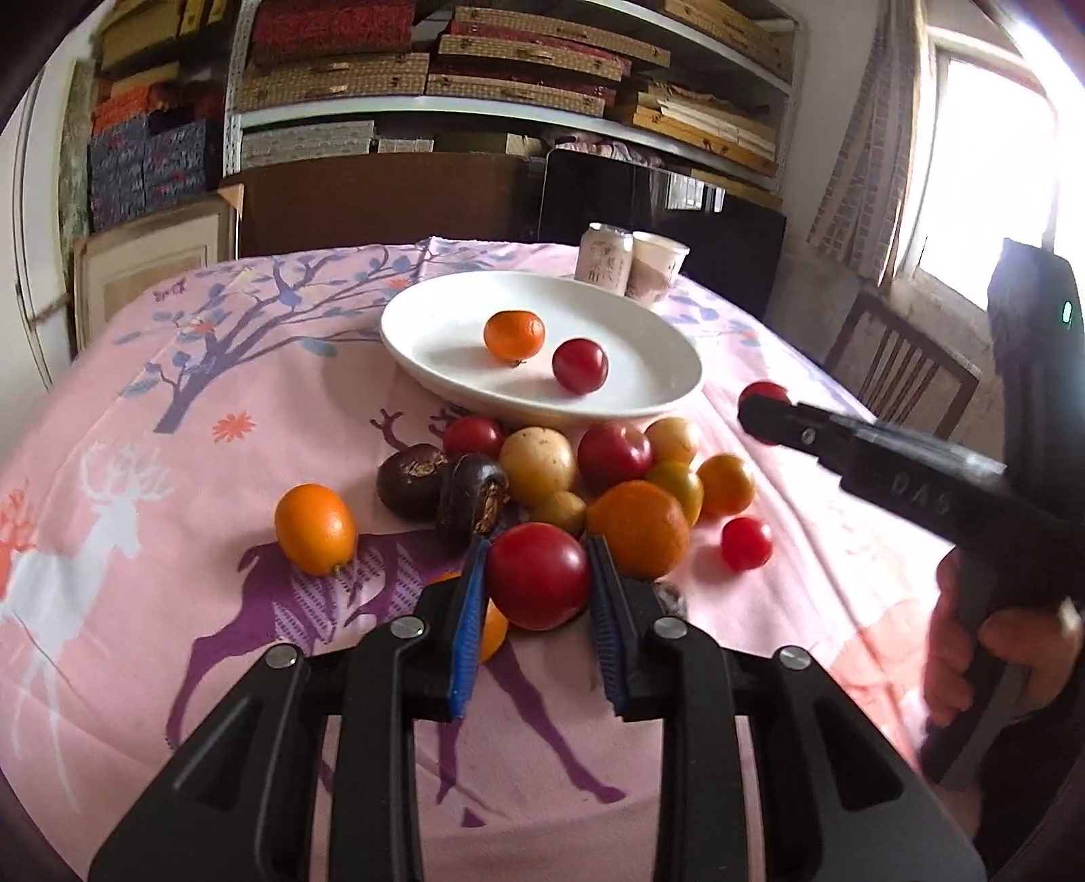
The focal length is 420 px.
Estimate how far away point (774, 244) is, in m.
1.254
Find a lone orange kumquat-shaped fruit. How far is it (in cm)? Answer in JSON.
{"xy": [316, 528], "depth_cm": 15.1}
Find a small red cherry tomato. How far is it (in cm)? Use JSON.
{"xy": [746, 543], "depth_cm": 19.1}
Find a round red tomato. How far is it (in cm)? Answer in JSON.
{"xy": [540, 575], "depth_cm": 10.4}
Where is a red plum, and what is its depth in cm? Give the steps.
Position in the image: (614, 455)
Opposite edges: (578, 467), (648, 440)
Size in pixels = √((648 − 578)² + (467 − 440)²) = 75 px
True size ≈ 4.0 cm
Distance = focal length × true size / size in pixels = 420 × 4.0 / 75 = 22.4 cm
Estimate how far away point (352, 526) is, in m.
0.167
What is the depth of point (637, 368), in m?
0.344
